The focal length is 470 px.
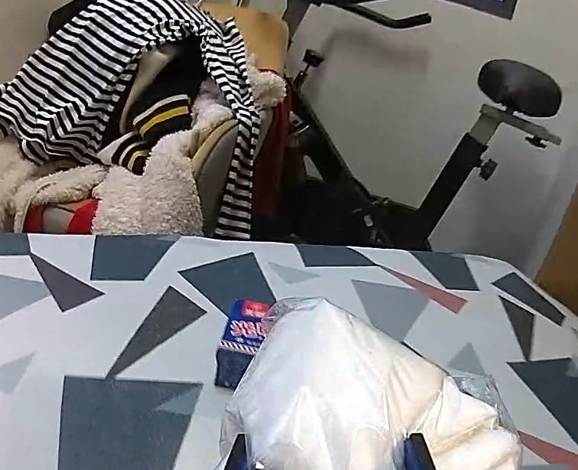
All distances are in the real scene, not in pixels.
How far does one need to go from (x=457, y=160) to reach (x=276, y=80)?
0.47 metres

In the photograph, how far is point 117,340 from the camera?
0.40 m

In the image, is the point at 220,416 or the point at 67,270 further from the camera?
the point at 67,270

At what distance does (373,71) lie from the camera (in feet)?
4.54

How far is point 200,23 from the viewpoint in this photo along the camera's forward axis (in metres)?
0.83

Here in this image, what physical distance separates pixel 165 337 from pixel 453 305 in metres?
0.36

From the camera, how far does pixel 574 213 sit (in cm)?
69.4

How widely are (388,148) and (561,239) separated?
2.491ft

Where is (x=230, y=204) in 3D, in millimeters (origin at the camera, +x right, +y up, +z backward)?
(-103, 54, -822)

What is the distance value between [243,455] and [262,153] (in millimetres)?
940

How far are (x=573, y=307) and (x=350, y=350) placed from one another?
76.6 cm

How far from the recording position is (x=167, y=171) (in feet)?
2.31

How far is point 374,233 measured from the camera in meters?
1.04

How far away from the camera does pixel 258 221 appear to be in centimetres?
110.0

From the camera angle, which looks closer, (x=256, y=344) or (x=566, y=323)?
(x=256, y=344)

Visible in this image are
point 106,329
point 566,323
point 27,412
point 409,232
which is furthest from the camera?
point 409,232

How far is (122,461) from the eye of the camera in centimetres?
28.6

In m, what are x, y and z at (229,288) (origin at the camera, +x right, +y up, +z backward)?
(-0.066, -0.059, -0.517)

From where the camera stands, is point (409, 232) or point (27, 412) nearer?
point (27, 412)

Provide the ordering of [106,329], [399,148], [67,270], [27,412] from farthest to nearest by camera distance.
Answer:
[399,148]
[67,270]
[106,329]
[27,412]

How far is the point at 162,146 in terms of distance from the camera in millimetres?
725

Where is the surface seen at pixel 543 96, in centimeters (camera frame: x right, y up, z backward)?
(56.3, 34.0, -93.1)

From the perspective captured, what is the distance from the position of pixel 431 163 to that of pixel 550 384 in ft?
3.24
